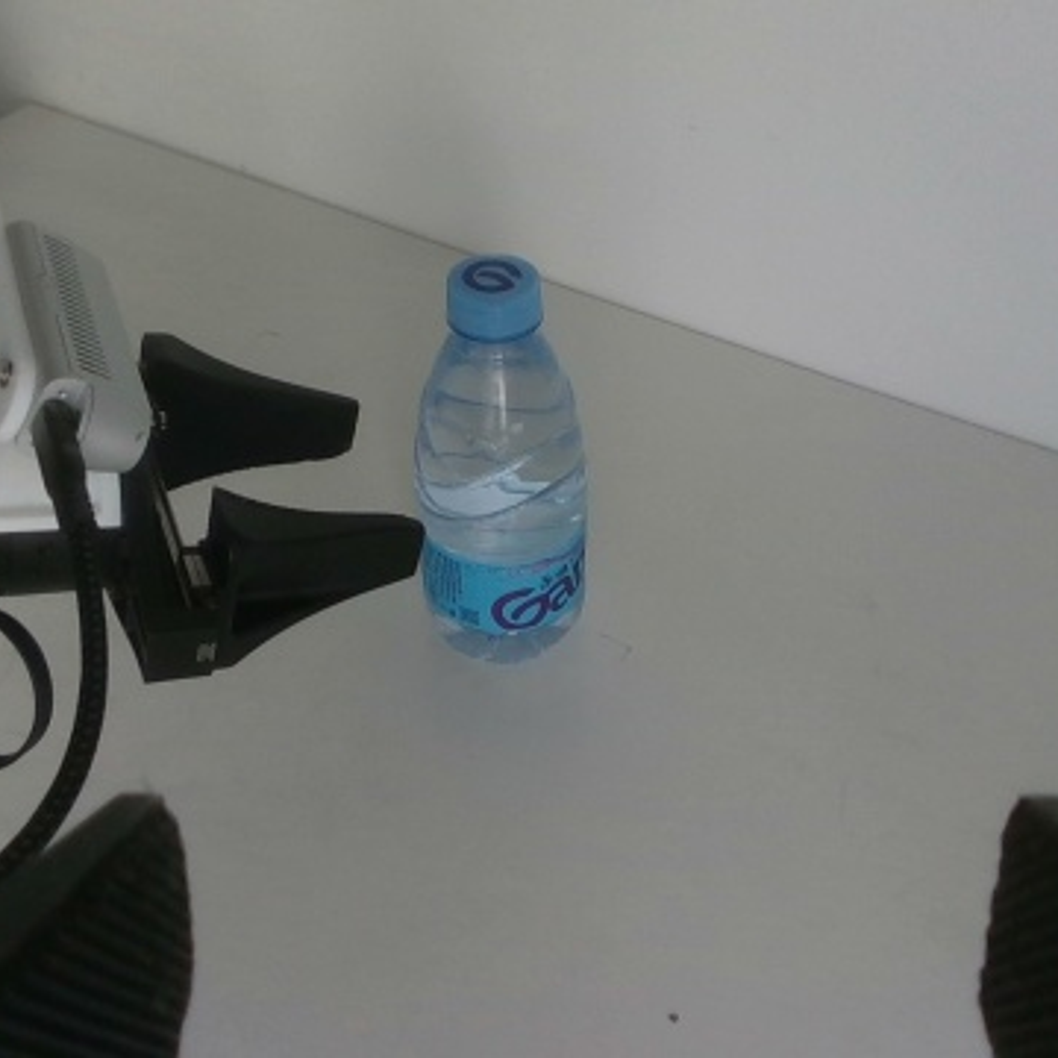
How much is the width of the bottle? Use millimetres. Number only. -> 61
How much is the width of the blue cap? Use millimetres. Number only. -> 31
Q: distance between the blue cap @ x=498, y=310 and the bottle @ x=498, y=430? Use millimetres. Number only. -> 44
